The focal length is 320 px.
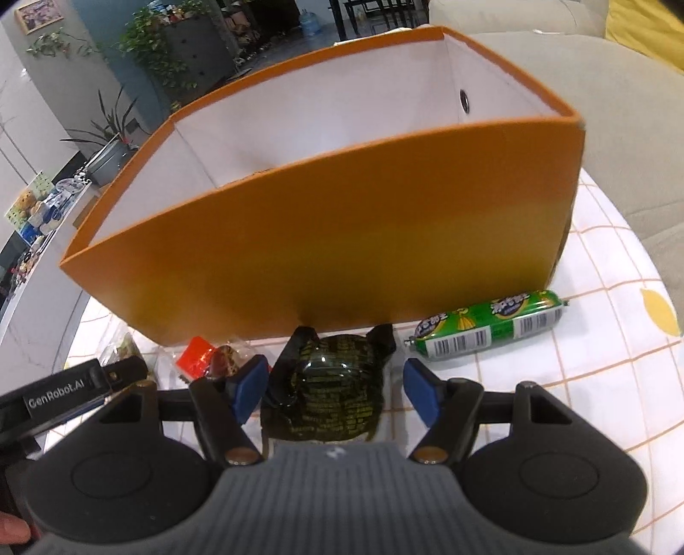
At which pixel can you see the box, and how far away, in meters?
(342, 239), 0.131 meters

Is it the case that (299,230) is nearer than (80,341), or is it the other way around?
(299,230)

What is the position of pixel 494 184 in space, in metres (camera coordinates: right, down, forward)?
(0.058, -0.039, 0.104)

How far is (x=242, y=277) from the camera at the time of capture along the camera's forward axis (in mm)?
155

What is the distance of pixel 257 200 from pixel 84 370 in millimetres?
122

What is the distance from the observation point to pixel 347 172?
0.105 m

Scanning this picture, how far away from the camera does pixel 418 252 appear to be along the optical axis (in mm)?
136

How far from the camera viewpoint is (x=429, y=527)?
3.7 cm

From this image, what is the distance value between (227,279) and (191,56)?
10.880 feet

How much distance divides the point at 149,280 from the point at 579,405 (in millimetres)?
245

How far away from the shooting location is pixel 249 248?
0.449 feet

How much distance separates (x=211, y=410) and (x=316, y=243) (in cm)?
8.2

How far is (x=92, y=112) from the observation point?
148.2 cm

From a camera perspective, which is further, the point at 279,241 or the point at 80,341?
the point at 80,341

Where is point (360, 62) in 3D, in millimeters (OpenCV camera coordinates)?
(21, -205, 236)

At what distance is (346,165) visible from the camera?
103 millimetres

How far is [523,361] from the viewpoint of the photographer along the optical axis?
15.0cm

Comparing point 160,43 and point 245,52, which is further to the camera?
point 245,52
